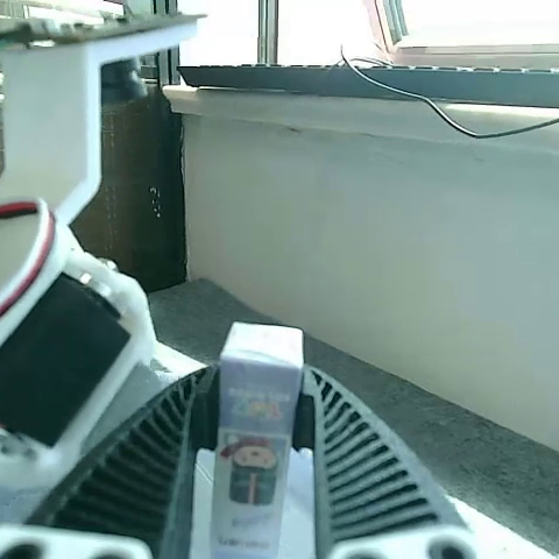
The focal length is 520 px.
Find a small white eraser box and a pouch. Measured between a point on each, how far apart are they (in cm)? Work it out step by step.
Small white eraser box: pixel (254, 448), depth ~ 11.9 cm
Pouch: pixel (248, 512), depth ~ 12.7 cm
Gap across the image ~ 1.8 cm
Depth gap = 12.7 - 11.9 = 0.8 cm
Straight-line distance = sqrt(gap across the image**2 + depth gap**2) = sqrt(1.8**2 + 0.8**2) = 2.0 cm
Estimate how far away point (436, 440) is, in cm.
44.4
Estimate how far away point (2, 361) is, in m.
0.102
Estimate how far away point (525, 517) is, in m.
0.369
